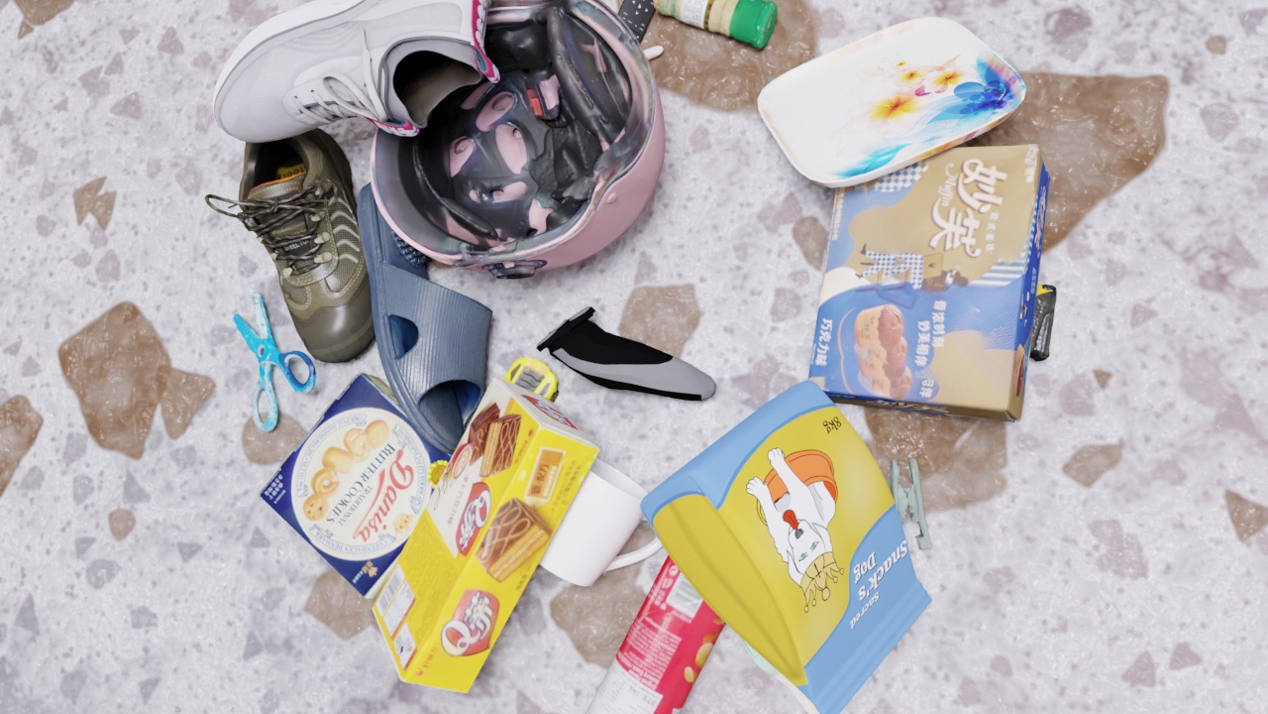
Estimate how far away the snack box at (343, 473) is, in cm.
81.6
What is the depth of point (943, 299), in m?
0.692
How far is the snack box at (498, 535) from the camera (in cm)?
74.2
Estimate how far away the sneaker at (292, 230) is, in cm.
80.9
